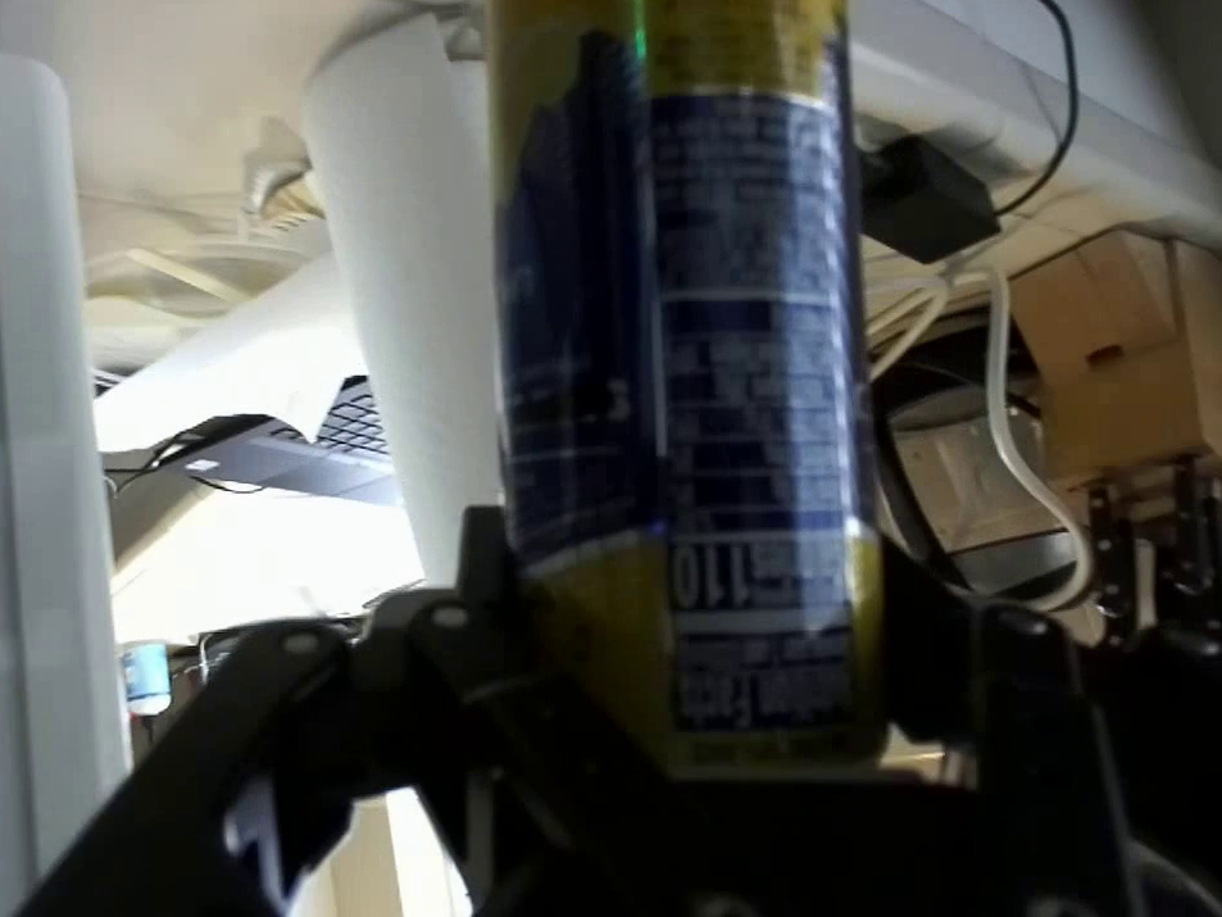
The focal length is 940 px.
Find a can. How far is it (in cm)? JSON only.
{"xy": [685, 399], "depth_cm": 11.9}
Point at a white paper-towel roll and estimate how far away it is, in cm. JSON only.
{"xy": [395, 132], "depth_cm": 34.3}
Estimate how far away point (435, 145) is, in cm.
33.3
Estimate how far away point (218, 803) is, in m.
0.089
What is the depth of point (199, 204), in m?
0.424
